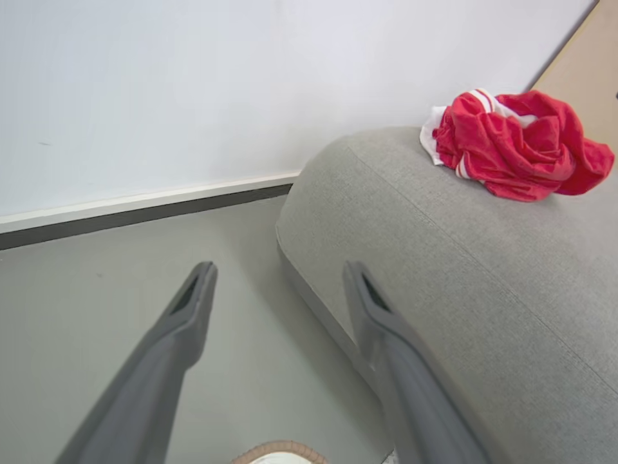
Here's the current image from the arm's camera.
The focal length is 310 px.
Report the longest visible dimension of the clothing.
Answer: Estimated 8.6 inches.
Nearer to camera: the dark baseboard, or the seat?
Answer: It's the seat.
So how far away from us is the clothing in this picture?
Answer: 15.7 inches from the camera.
